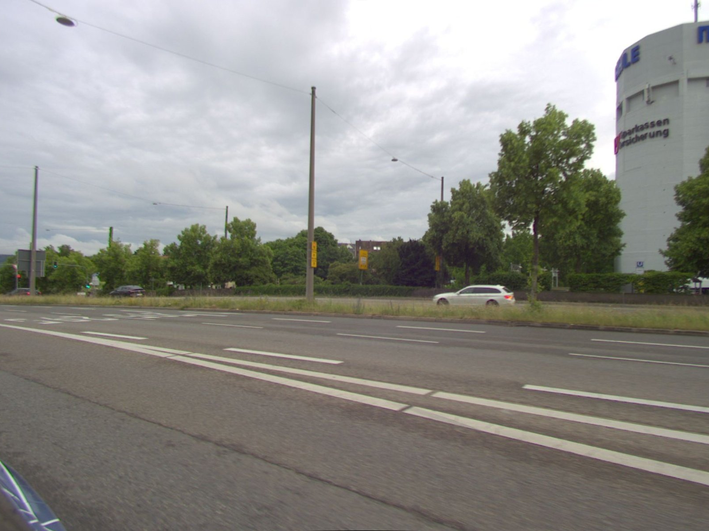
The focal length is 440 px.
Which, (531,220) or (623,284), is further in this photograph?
(623,284)

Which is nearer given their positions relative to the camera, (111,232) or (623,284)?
(623,284)

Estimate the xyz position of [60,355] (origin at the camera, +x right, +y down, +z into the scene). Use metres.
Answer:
(-5.81, 1.73, 8.90)

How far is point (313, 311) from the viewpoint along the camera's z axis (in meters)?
22.2

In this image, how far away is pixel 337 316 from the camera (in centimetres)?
2070

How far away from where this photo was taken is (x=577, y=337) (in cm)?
1207

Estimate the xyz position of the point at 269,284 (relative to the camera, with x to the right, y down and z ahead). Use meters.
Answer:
(-10.33, 2.28, 54.24)

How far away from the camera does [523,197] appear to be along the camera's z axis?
17.2m

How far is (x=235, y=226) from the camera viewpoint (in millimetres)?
55054

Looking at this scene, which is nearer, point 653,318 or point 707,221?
point 653,318

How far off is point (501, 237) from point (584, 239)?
7.73m

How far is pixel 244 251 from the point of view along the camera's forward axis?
178ft

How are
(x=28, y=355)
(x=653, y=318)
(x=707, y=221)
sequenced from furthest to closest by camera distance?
(x=707, y=221) > (x=653, y=318) > (x=28, y=355)

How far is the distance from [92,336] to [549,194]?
16.0 m

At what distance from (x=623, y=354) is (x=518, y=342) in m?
2.48

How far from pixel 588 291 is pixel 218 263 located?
129ft

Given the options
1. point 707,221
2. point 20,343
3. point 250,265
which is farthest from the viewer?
point 250,265

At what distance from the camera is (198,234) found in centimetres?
6218

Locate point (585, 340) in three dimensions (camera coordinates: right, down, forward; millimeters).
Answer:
(6087, 1927, 11521)

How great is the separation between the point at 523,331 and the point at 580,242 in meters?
24.6

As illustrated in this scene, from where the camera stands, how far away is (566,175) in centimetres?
1819

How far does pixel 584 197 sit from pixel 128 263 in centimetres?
7380

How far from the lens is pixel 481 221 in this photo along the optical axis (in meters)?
43.1
